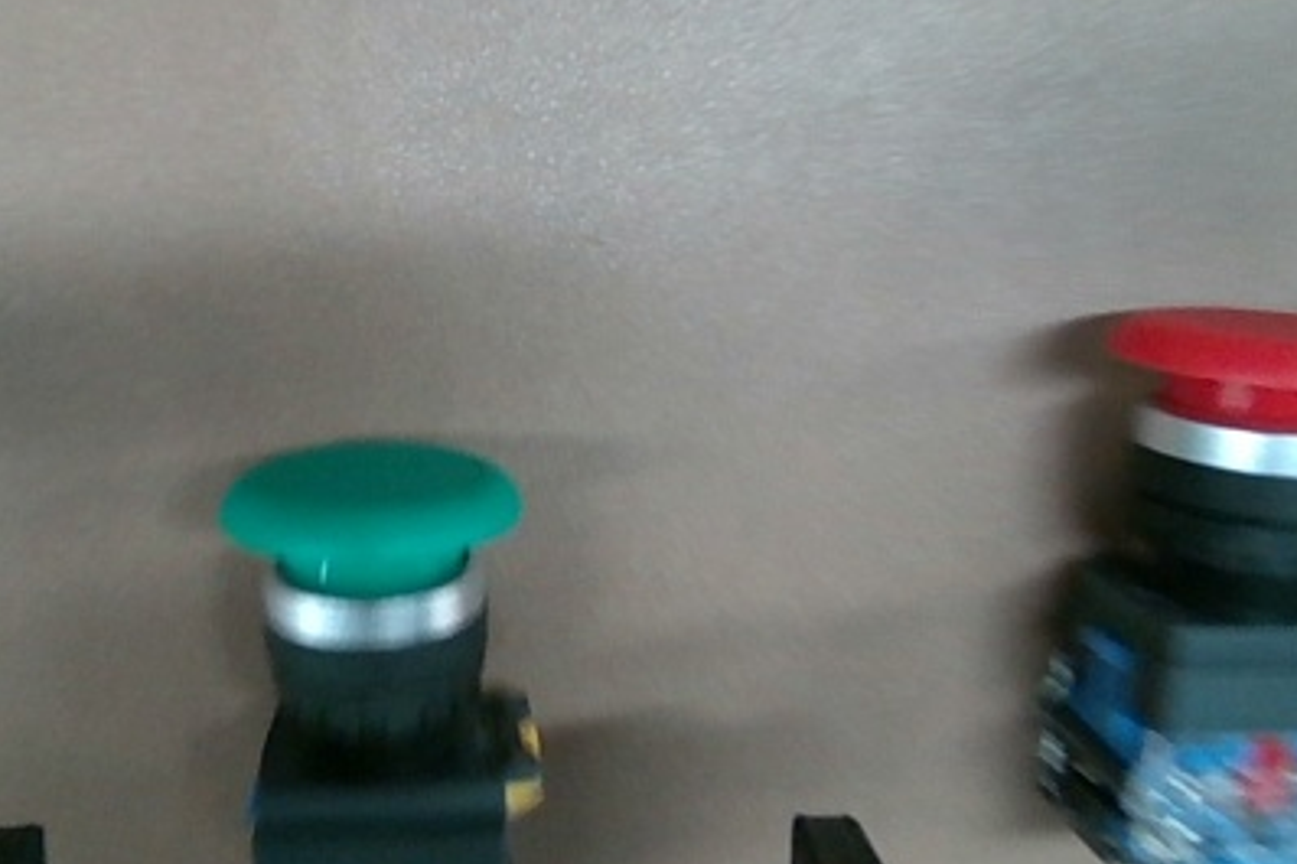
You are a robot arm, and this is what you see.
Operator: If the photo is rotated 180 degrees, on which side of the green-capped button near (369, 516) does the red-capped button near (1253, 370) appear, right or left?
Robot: left
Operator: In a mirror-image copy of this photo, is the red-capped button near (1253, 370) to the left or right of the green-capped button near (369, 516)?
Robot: left
